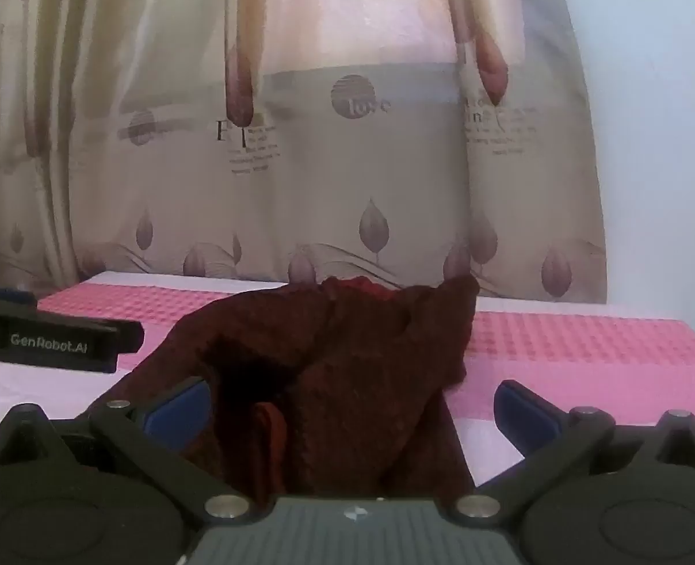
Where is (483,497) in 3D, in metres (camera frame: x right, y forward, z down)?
(0.021, 0.058, 0.033)

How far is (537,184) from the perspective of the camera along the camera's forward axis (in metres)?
0.628

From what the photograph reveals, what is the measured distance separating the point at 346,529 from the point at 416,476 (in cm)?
25.7

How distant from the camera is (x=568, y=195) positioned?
0.621 metres

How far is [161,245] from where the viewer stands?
0.868 metres

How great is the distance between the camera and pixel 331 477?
0.241m

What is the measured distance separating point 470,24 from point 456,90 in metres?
0.115

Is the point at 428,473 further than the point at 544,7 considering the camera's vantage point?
No

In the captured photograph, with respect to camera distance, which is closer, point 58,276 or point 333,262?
point 333,262

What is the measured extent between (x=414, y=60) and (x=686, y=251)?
582 mm

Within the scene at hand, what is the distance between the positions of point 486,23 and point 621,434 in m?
0.666

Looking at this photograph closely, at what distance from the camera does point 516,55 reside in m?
0.576

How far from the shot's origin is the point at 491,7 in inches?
21.56

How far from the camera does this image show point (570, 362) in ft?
1.546

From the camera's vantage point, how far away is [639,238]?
60.8cm

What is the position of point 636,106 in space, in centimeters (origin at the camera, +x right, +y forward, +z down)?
(47.5, 54.6, -29.1)

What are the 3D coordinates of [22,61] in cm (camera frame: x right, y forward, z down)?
(-85.9, 76.8, -57.9)

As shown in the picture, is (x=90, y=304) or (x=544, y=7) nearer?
(x=544, y=7)

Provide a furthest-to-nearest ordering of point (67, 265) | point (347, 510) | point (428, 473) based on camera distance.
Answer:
point (67, 265)
point (428, 473)
point (347, 510)

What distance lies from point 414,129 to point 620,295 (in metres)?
0.460

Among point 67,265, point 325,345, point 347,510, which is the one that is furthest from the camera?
point 67,265

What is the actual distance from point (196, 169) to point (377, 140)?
0.362 meters

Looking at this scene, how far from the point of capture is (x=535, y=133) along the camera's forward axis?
1.987ft
